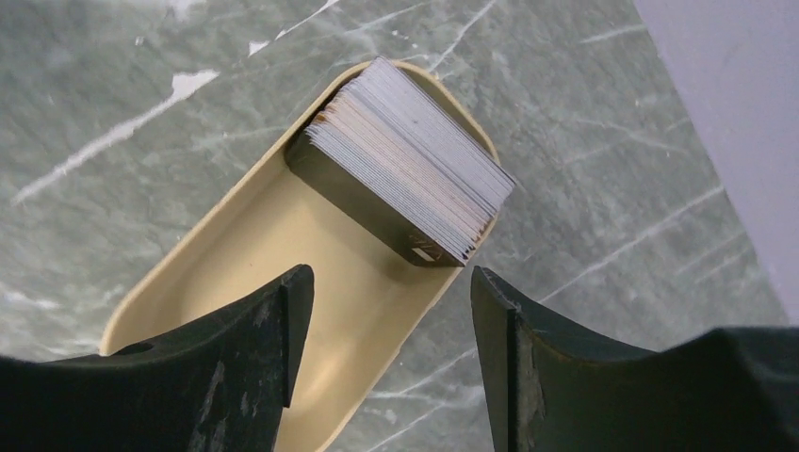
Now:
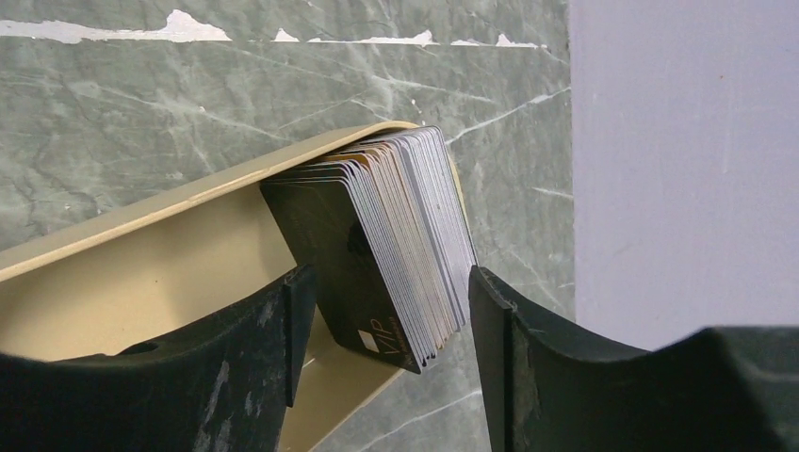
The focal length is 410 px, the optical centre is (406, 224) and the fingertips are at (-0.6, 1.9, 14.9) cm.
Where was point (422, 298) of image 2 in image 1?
[435, 203]
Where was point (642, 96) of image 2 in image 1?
out of view
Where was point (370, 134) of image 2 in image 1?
[333, 90]
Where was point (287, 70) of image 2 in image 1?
[271, 70]
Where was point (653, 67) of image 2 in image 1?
out of view
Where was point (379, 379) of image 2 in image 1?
[439, 282]
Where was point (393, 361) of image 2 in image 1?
[445, 263]
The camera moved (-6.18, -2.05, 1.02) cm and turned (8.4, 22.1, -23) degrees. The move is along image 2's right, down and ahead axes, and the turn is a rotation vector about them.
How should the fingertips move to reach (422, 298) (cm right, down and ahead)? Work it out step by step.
Same point in image 1: (435, 203)
Lens distortion: small
Corrected for the turn = (435, 203) rotated by (-8.4, -22.1, 23) degrees = (270, 244)
Shift in x = 270 - 422 = -152 px
Pixels from centre = 270 - 406 = -136 px
Depth = (focal length * move right - pixels from centre * move ahead) / shift = (410 * (-6.18) - (-136) * 1.02) / (-152) = (-2533.8 - (-138.72)) / (-152) = -2395.08 / (-152) = 15.8 cm
Right of the camera = (x - centre x) * depth / focal length = (422 - 406) * 15.8 / 410 = 0.6 cm
Down from the camera = (y - centre y) * depth / focal length = (298 - 224) * 15.8 / 410 = 2.9 cm
From the fingertips = (right, down, depth) - fingertips = (0.6, 2.9, 15.8) - (-0.6, 1.9, 14.9) = (1.2, 1.0, 0.9) cm
Would the fingertips close on that exact spot? maybe
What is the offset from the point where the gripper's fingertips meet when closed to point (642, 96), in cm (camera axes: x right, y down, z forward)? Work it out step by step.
Same point in image 1: out of view, so can't triangulate
Depth ≈ 30.4 cm
Right of the camera = (x - centre x) * depth / focal length = (642 - 406) * 30.4 / 410 = 17.5 cm
Down from the camera = (y - centre y) * depth / focal length = (96 - 224) * 30.4 / 410 = -9.5 cm
From the fingertips = (right, down, depth) - fingertips = (17.5, -9.5, 30.4) - (-0.6, 1.9, 14.9) = (18.1, -11.4, 15.5) cm
Would the fingertips close on that exact spot? no
